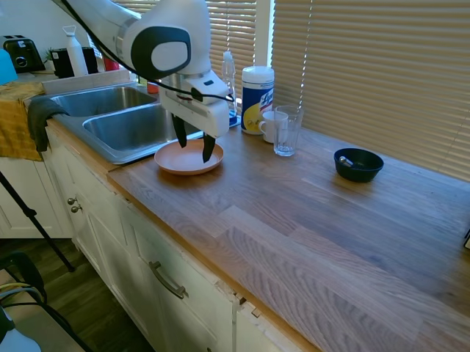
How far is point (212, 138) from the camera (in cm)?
64.9
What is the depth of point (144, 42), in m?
0.441
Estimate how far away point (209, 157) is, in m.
0.692
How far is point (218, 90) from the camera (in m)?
0.556
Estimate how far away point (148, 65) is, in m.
0.461
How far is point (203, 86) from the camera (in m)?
0.551
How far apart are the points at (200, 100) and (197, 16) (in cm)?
14.1
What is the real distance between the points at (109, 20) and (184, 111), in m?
0.218
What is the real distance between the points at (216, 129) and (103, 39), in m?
0.249
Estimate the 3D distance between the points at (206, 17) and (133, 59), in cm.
15.2
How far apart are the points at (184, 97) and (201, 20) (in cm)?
15.1
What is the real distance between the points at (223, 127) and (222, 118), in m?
0.021
